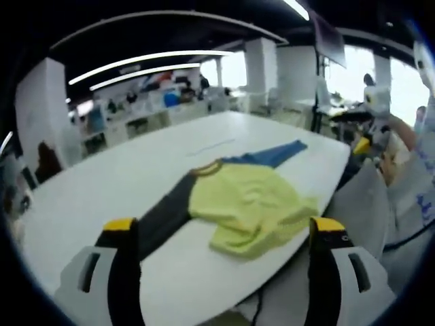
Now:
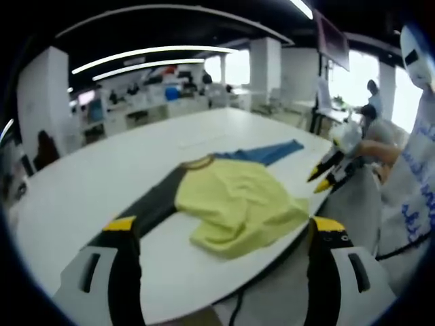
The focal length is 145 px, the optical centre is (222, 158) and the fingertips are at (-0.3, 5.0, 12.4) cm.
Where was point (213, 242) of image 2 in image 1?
[232, 245]
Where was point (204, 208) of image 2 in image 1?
[218, 213]
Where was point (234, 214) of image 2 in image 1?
[249, 218]
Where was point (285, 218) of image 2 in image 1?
[297, 217]
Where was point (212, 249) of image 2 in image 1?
[231, 252]
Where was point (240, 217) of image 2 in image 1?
[255, 220]
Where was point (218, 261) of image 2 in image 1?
[238, 263]
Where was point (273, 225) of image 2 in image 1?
[287, 224]
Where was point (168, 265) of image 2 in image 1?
[188, 271]
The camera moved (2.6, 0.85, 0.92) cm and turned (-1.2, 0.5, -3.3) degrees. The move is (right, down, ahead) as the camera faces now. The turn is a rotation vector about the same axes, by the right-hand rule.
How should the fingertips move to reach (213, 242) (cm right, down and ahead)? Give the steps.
Same point in image 1: (232, 245)
Lens distortion: too large to triangulate
Depth by eye ≈ 25.7 cm
Right of the camera ≈ -1.9 cm
Down from the camera ≈ 16.9 cm
From the fingertips = (right, down, depth) - fingertips = (-1.9, 16.9, 25.7) - (-0.3, 5.0, 12.4) = (-1.6, 11.9, 13.3) cm
Between the fingers? no
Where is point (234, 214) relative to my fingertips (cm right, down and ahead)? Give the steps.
Same point in image 1: (249, 218)
Lens distortion: too large to triangulate
Depth by eye ≈ 31.9 cm
Right of the camera ≈ 2.8 cm
Down from the camera ≈ 13.1 cm
From the fingertips = (right, down, depth) - fingertips = (2.8, 13.1, 31.9) - (-0.3, 5.0, 12.4) = (3.1, 8.1, 19.5) cm
Between the fingers? no
